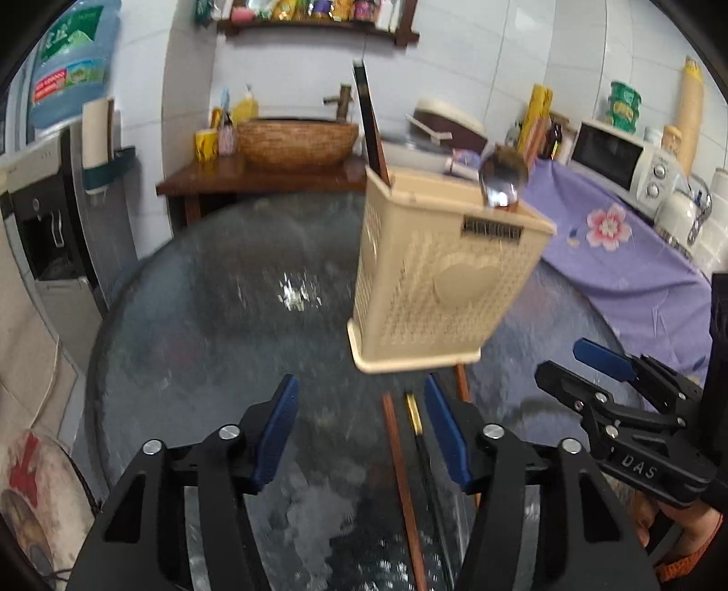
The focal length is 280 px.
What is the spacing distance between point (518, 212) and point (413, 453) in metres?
0.222

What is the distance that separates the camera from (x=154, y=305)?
256 mm

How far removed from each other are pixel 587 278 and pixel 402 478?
2.353ft

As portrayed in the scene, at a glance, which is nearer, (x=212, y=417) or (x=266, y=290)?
(x=212, y=417)

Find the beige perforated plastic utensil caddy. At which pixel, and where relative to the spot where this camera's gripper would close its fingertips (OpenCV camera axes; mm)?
(437, 281), offset (50, -51, 53)

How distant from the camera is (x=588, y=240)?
62.4 centimetres

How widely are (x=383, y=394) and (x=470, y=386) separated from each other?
0.088m

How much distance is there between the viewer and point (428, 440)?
0.200m

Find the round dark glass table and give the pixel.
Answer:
(205,318)

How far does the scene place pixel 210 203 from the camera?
0.714 metres

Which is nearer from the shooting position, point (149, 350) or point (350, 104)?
point (149, 350)

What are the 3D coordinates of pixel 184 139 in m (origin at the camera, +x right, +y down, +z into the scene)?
(-0.601, -0.557, 0.664)

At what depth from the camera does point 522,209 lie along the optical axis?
208mm

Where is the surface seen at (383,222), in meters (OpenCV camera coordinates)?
(0.012, -0.048, 0.156)

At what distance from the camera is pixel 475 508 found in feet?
0.511

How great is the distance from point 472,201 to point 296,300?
208mm

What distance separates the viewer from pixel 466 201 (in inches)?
8.63

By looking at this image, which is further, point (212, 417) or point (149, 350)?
point (149, 350)

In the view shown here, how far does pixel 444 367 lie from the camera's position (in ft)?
0.856
